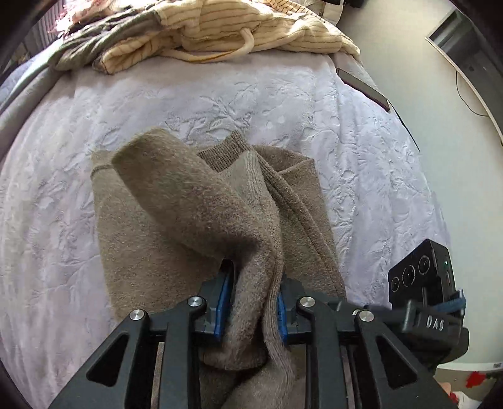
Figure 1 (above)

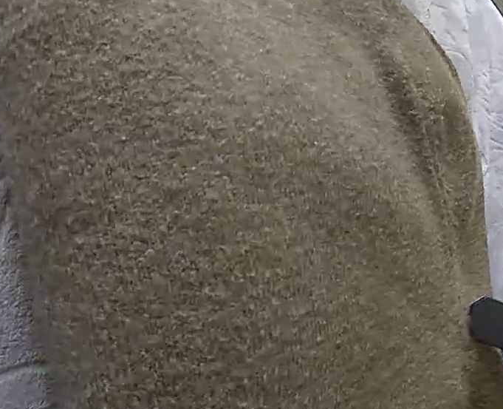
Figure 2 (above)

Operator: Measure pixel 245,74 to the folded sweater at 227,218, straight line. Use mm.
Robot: 40
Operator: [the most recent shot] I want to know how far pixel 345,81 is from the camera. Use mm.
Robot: 150
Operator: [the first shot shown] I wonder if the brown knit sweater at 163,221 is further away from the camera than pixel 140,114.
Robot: nope
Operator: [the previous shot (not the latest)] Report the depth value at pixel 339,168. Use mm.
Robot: 232
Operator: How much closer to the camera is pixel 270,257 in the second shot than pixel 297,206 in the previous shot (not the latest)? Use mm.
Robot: 53
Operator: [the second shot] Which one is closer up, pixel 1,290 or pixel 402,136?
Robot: pixel 1,290
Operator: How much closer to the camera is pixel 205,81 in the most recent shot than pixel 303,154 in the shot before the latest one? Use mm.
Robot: 123
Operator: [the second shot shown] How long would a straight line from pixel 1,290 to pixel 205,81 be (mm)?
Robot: 72
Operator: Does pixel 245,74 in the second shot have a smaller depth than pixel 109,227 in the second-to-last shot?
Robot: yep
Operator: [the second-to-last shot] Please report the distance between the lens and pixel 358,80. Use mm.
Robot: 333
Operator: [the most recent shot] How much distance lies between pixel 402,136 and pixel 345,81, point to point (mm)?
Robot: 33
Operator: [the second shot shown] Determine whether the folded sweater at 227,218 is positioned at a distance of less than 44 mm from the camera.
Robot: nope
